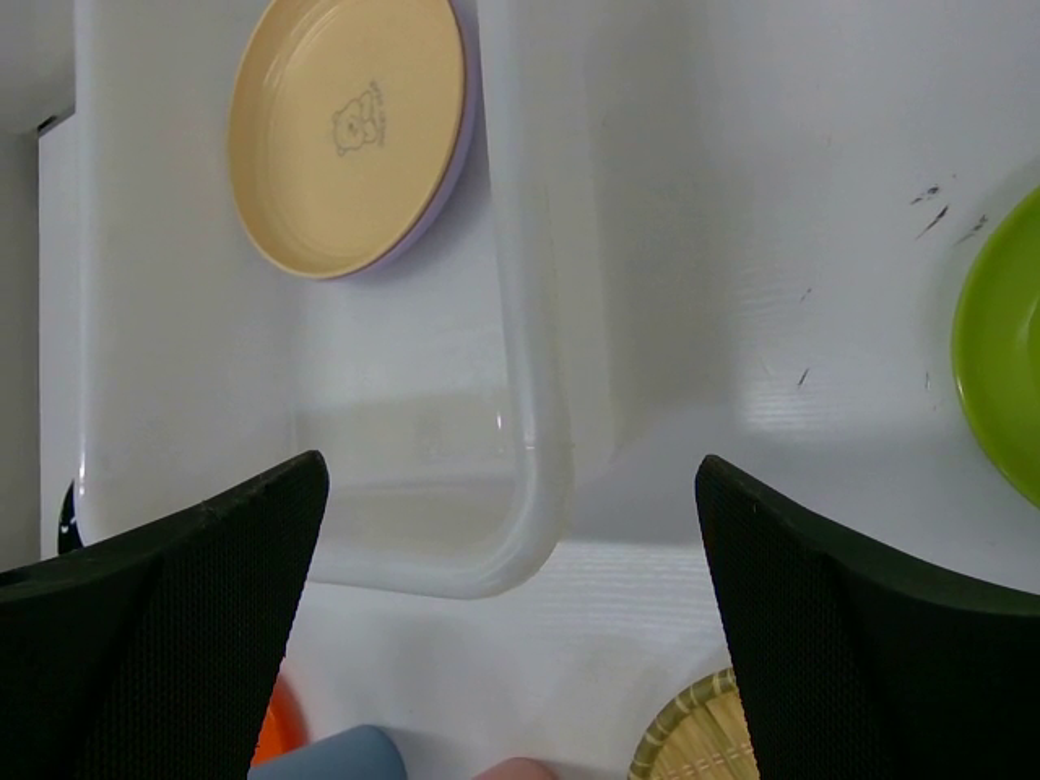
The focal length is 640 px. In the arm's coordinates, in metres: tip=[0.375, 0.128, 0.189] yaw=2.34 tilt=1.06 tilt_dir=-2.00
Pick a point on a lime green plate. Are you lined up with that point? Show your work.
Lime green plate: pixel (995, 324)
Going straight down, the gripper lands at: (727, 452)
Error right in the image ≈ 0.103 m
Error up in the image ≈ 0.049 m
Image right, in the arm's axes = (cos(yaw), sin(yaw)) = (cos(2.34), sin(2.34)) = (-0.696, 0.718)
Image up, in the arm's axes = (-sin(yaw), cos(yaw)) = (-0.718, -0.696)
Move = error right · image right + error up · image up = 0.103 · (-0.696, 0.718) + 0.049 · (-0.718, -0.696) = (-0.107, 0.040) m
New position = tip + move = (0.375, 0.128) + (-0.107, 0.040) = (0.268, 0.168) m
Length of the move = √((-0.107)² + 0.040²) = 0.114 m
Lined up (within 0.02 m)? 0.114 ≥ 0.02, so no
